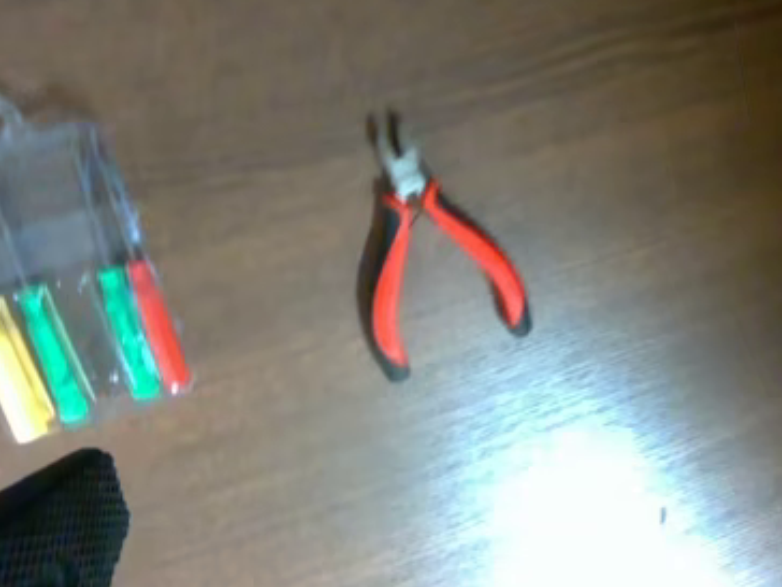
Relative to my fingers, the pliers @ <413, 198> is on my left.
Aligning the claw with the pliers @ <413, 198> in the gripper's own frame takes 1.8 centimeters to the left and 4.0 centimeters down.
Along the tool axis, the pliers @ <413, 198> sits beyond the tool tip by 20.5 centimeters.
